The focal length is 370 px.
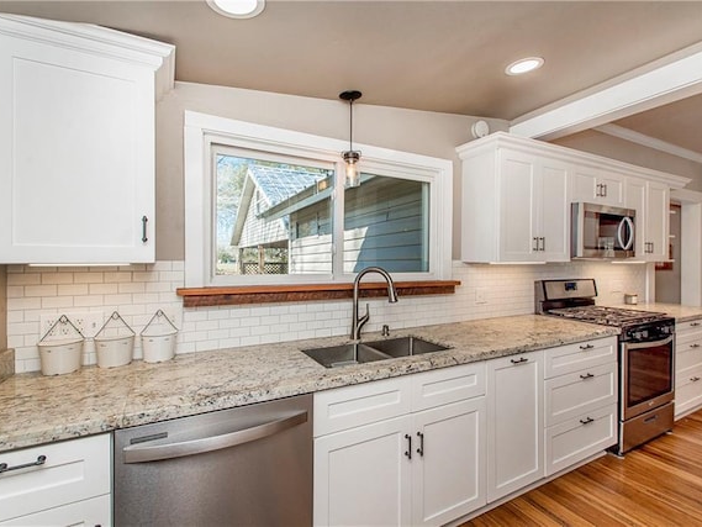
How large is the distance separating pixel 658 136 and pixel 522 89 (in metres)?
2.52

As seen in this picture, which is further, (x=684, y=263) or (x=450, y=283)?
(x=684, y=263)

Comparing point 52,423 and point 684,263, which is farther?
point 684,263

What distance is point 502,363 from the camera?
6.42ft

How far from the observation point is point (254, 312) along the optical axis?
2.03m

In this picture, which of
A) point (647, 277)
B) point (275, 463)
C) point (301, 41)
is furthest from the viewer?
point (647, 277)

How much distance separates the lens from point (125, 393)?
52.3 inches

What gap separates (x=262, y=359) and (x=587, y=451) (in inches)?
84.1

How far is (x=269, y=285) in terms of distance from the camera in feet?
6.95

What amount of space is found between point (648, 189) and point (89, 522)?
4.38 metres

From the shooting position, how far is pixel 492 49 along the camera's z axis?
178 centimetres

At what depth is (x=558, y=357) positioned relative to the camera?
2.17 metres

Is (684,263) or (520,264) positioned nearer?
(520,264)

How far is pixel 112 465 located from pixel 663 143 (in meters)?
5.29

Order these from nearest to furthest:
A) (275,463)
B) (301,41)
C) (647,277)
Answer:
1. (275,463)
2. (301,41)
3. (647,277)

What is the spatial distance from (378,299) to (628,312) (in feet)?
7.08

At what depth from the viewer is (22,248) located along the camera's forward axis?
51.4 inches

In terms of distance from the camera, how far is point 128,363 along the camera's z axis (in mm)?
1673

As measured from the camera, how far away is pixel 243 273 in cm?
212

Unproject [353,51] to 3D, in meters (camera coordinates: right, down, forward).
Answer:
(0.01, -0.99, 1.73)

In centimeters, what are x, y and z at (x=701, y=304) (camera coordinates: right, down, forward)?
(430, 50, 450)

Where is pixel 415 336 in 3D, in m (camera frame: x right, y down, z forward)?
(0.39, 0.44, 2.27)

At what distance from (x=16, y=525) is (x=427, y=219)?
246cm
